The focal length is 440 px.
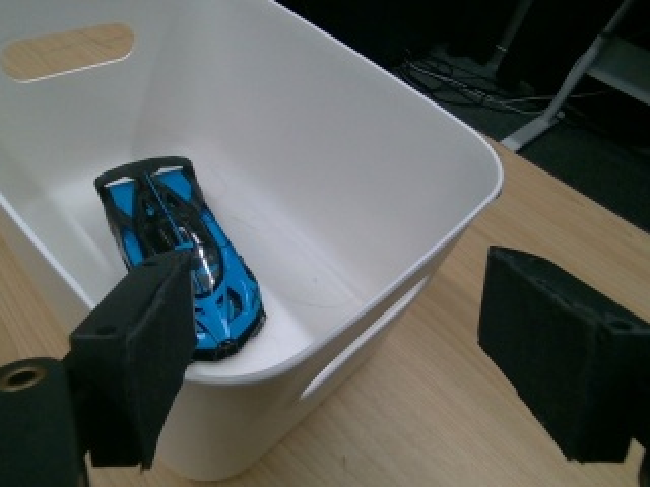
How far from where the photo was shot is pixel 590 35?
181.8cm

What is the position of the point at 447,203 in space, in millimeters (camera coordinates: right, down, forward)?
(65, -21, 239)

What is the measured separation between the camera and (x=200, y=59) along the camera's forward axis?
31.3cm

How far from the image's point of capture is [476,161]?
213 mm

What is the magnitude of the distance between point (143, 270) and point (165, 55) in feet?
0.91

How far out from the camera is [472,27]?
2.13 m

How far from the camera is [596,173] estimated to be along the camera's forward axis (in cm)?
180.2

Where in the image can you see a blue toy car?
(200, 244)

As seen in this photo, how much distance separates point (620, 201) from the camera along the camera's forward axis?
1708 millimetres

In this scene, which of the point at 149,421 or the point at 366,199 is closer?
the point at 149,421

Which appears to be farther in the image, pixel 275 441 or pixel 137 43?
pixel 137 43

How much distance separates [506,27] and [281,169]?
2.16 metres

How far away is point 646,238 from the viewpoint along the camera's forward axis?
0.44 metres

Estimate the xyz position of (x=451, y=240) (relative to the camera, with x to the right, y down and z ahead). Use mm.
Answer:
(47, -1, 167)

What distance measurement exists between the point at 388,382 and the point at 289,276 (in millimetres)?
97

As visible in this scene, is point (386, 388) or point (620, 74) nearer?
point (386, 388)

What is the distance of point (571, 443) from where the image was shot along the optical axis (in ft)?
0.24

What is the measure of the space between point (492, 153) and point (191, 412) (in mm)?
164
